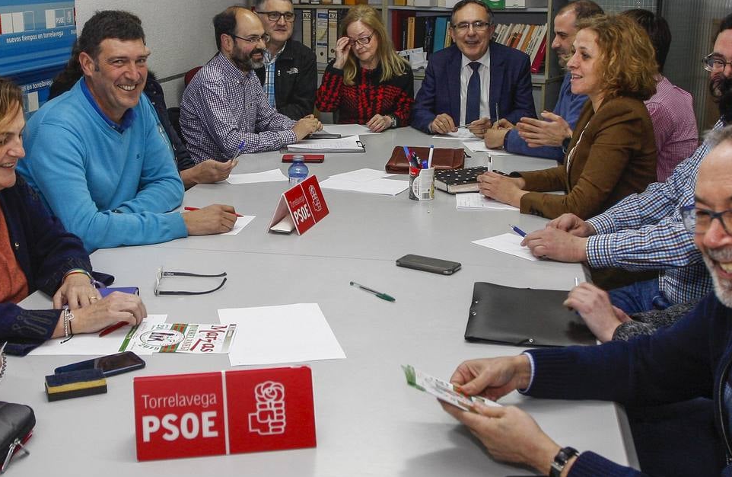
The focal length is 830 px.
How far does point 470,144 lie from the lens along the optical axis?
4139 mm

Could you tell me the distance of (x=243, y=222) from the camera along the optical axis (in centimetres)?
271

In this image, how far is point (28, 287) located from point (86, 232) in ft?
1.01

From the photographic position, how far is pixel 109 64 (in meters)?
2.68

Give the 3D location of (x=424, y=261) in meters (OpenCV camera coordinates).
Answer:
(0.16, 0.06, 2.24)

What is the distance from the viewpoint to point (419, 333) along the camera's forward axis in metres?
1.80

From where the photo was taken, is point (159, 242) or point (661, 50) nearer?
point (159, 242)

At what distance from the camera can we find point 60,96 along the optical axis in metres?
2.67

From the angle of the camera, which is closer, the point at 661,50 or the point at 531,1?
the point at 661,50

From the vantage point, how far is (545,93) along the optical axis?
546 centimetres

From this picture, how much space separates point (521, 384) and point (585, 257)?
889mm

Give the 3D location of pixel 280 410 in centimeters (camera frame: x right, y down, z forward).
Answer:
(-14, 27, 132)

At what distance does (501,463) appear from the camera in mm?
1307

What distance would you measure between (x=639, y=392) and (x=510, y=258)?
34.8 inches

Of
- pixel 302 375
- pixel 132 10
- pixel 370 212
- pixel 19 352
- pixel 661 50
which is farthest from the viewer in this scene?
pixel 132 10

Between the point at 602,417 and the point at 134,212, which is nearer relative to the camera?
the point at 602,417

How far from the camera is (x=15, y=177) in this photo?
2097 millimetres

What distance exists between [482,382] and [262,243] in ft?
3.77

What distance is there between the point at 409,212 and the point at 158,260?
0.90 m

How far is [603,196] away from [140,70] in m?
1.58

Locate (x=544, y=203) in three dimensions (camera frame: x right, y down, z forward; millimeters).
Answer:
(597, -116, 2777)

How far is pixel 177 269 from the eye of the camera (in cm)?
223

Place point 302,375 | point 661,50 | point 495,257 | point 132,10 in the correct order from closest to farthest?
1. point 302,375
2. point 495,257
3. point 661,50
4. point 132,10
